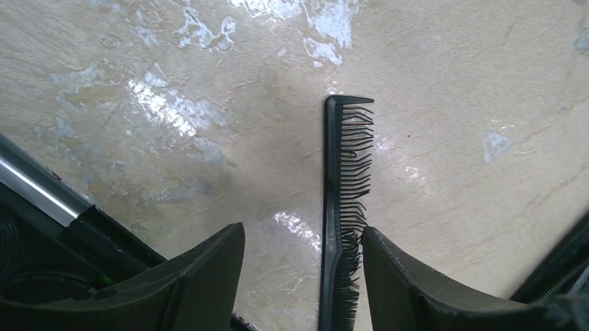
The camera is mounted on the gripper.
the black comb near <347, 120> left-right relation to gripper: right
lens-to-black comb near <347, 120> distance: 163 millimetres
